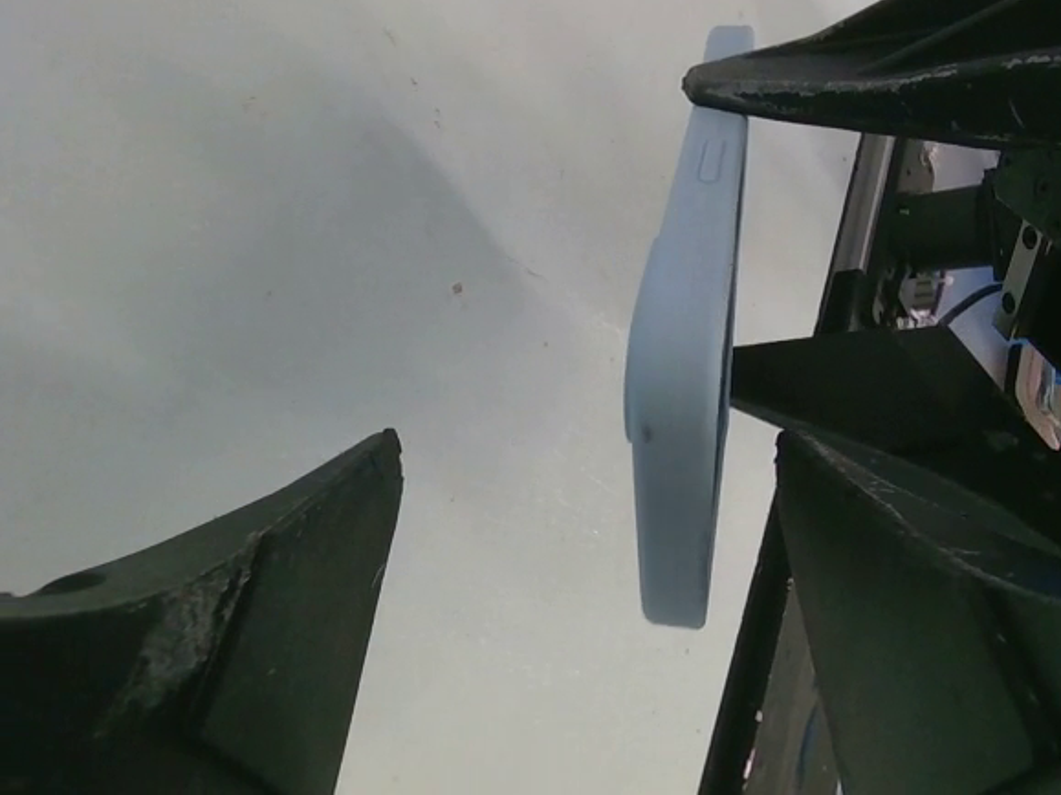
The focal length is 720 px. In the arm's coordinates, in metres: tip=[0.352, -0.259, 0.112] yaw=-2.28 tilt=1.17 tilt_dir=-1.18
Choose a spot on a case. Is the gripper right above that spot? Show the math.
Case: at (688, 374)
Spot straight below the gripper: (339, 438)
Offset right in the image ≈ -0.025 m (measured parallel to the ground, though from here the point appears right of the landing spot)
Offset up in the image ≈ 0.011 m
Image right, in the arm's axes = (cos(yaw), sin(yaw)) = (cos(-2.28), sin(-2.28)) = (-0.651, -0.759)
Image up, in the arm's axes = (-sin(yaw), cos(yaw)) = (0.759, -0.651)
Move = offset right × image right + offset up × image up = -0.025 × (-0.651, -0.759) + 0.011 × (0.759, -0.651) = (0.025, 0.012) m
Goal = tip + move = (0.352, -0.259) + (0.025, 0.012) = (0.377, -0.247) m
Length of the move = √(0.025² + 0.012²) = 0.028 m
Lined up (within 0.02 m)? 0.028 ≥ 0.02, so no
